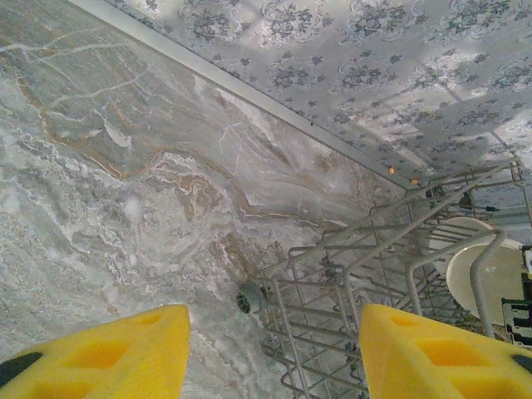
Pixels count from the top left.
How far is the metal strip at (250, 93) from the end effector fingertips (metres)?
About 0.375 meters from the metal strip at (250, 93).

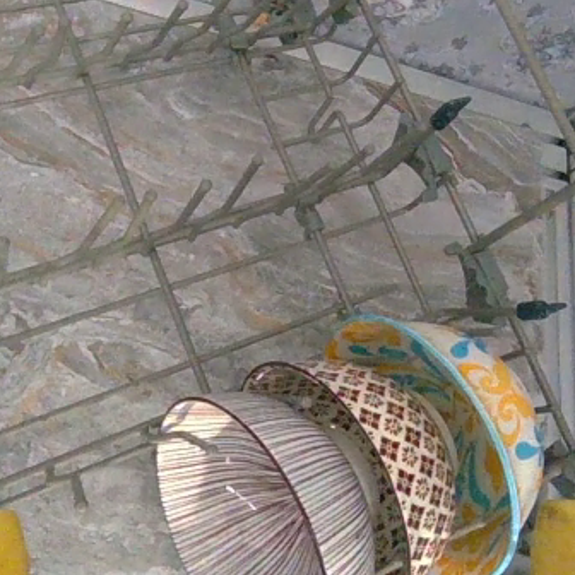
How far is the striped bowl at (254, 550) from the end effector fingertips (metres)?
About 0.218 meters from the striped bowl at (254, 550).

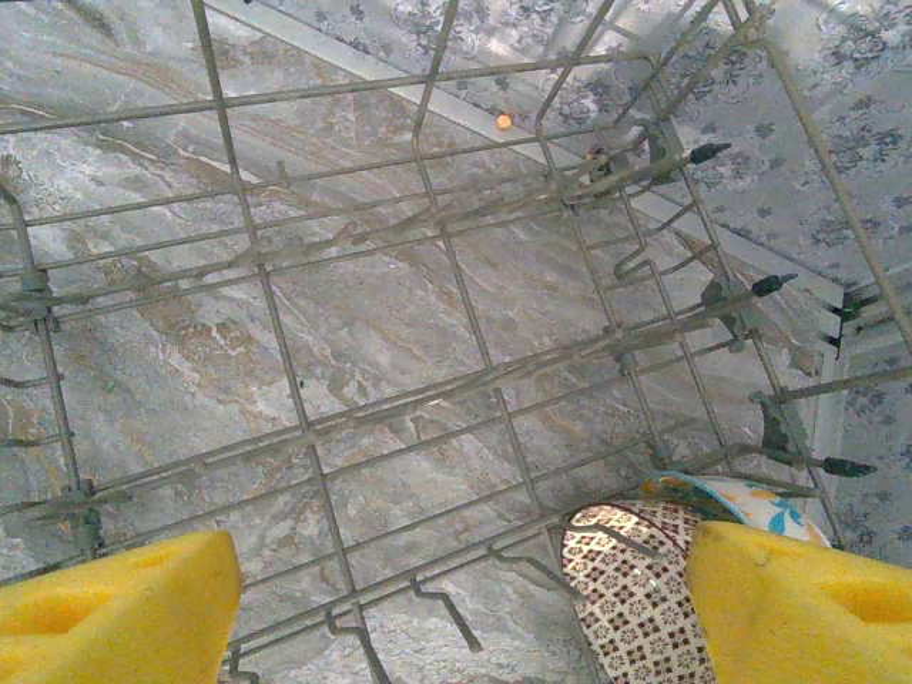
How far is the brown-and-white lattice-patterned bowl at (641, 592) from the end effector fingertips (metres)?
About 0.267 meters from the brown-and-white lattice-patterned bowl at (641, 592).

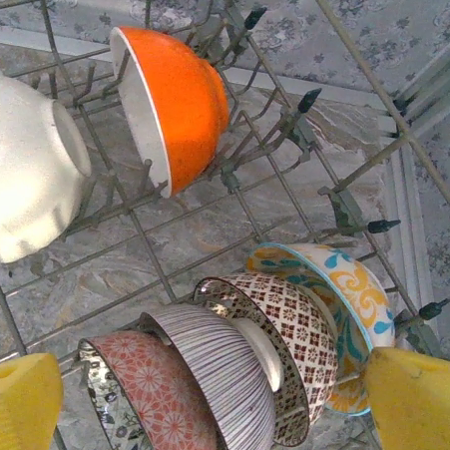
How far is the orange bowl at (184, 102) from the end effector fingertips (metres)?
About 0.168 meters from the orange bowl.

